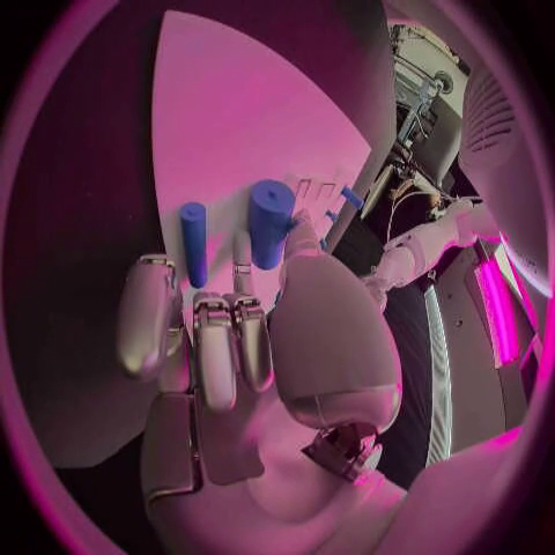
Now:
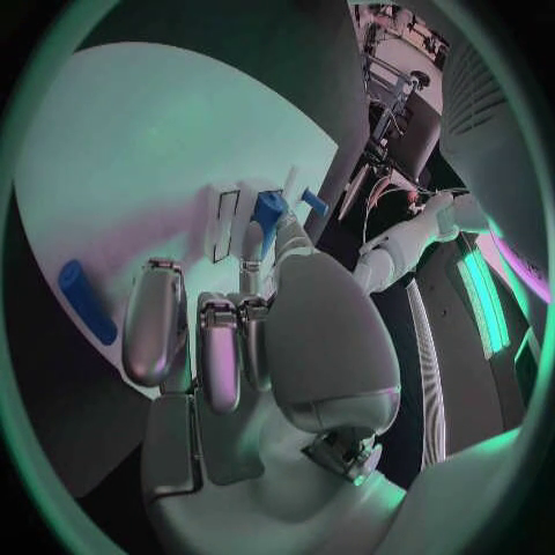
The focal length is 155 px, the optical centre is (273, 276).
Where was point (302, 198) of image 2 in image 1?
[340, 193]
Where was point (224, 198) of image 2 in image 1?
[300, 184]
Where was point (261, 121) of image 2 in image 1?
[325, 129]
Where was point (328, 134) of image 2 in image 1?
[365, 139]
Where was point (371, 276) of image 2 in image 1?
[393, 272]
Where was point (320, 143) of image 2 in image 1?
[358, 147]
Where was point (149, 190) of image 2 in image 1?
[254, 165]
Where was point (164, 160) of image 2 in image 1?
[268, 145]
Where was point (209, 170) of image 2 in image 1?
[291, 160]
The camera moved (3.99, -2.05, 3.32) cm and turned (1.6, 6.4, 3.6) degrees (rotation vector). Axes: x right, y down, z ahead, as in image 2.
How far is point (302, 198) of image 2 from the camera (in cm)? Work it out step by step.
Match in image 1: (340, 193)
Lens distortion: too large to triangulate
Depth by eye ~ 23.1 cm
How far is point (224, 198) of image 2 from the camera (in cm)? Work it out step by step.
Match in image 1: (300, 184)
Lens distortion: too large to triangulate
Depth by eye ~ 10.0 cm
